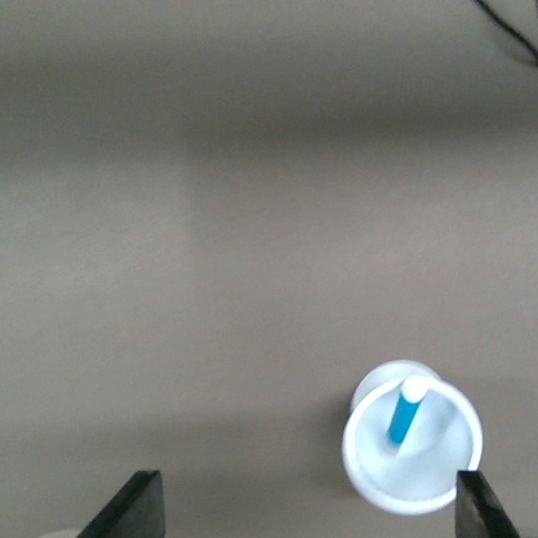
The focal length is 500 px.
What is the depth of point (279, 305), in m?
0.419
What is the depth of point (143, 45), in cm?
41.3
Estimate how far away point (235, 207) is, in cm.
41.7
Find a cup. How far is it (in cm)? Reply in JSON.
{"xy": [413, 456], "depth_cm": 40.9}
